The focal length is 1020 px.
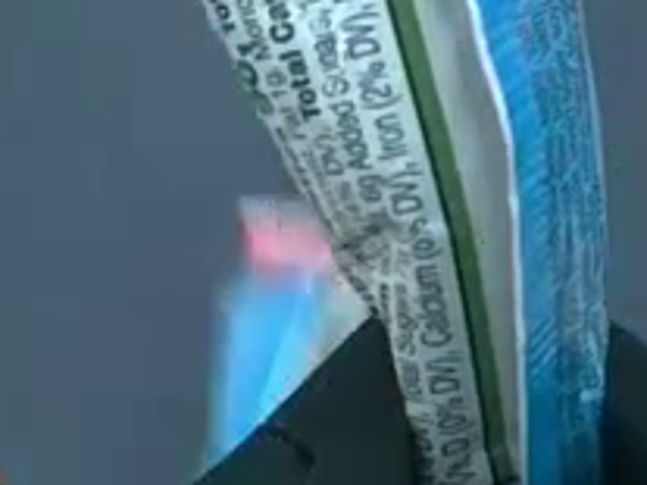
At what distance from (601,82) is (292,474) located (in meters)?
0.184

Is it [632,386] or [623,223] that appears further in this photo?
[623,223]

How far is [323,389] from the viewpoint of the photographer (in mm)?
83

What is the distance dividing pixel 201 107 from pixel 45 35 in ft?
0.190

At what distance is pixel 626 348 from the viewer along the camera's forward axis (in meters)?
0.091

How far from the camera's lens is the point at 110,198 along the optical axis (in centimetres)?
27.6

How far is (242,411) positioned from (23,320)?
0.083m

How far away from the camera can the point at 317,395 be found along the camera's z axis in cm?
8.2

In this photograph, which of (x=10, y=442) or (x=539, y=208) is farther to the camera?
(x=10, y=442)

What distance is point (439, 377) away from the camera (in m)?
0.079

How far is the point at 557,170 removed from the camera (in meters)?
0.079

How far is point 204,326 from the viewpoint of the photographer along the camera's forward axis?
0.258m

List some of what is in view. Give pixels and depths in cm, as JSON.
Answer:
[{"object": "blue granola bar", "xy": [414, 189], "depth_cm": 7.5}]

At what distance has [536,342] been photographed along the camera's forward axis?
0.259 ft

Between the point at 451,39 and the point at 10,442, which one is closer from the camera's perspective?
the point at 451,39

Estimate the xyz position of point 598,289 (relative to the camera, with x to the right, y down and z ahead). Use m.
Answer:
(0.024, 0.004, 0.089)

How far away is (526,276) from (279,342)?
14.9 centimetres

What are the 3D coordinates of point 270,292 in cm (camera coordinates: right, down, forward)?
(-1.1, 1.1, 23.1)
